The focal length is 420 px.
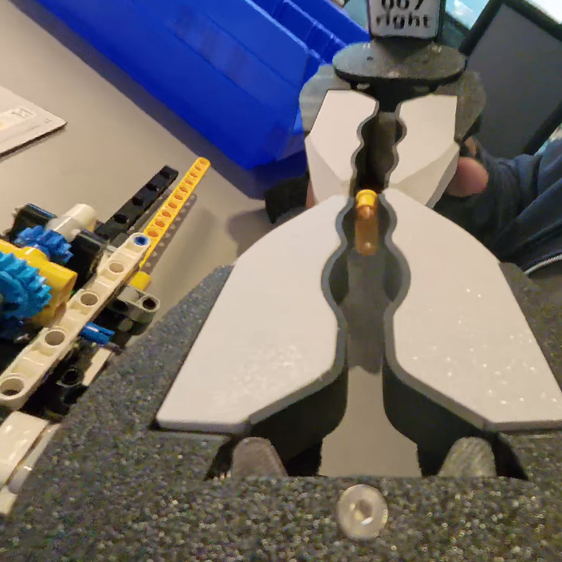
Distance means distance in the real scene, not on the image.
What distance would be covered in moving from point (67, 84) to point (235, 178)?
0.385 feet

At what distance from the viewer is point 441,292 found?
0.08 meters

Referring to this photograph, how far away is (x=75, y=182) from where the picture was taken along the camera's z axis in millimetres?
236

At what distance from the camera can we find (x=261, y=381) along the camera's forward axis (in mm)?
74

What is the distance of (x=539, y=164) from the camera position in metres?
0.37

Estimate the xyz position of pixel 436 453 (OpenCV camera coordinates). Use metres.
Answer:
(0.028, 0.030, 0.074)

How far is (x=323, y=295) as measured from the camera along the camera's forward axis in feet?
0.29

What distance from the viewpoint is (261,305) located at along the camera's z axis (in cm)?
8.8

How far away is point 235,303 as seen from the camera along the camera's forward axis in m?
0.09

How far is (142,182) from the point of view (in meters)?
0.26

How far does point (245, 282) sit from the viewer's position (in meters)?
0.10

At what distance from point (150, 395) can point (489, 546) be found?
0.175 ft

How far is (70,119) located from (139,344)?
0.23m

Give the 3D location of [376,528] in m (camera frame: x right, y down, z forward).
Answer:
(0.012, 0.029, 0.054)

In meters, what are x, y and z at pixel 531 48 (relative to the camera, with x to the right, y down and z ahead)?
(0.459, -0.430, 0.648)
